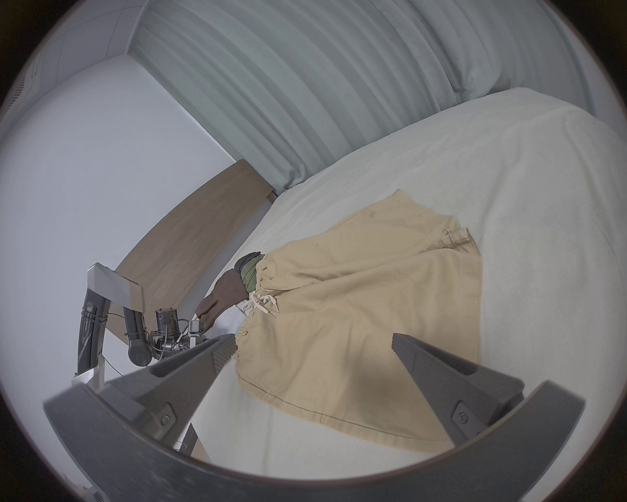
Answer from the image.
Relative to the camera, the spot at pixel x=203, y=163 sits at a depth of 109.6cm.
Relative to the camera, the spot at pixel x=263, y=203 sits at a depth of 137.4cm.
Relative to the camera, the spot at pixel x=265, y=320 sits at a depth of 34.1cm.
